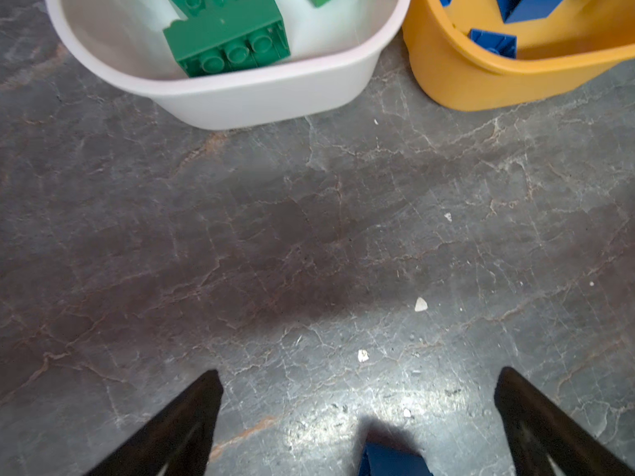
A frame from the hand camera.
Prompt: Which way must you shift to be aligned with the white tub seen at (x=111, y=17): left or right?
Response: left

Prompt: Quick check: fingertips to the white tub, along the approach axis, how far?
Response: ~11.5 cm

Prompt: What's the image-vertical offset of the white tub from the gripper's line in the wrist camera?
Response: 11.3 cm up

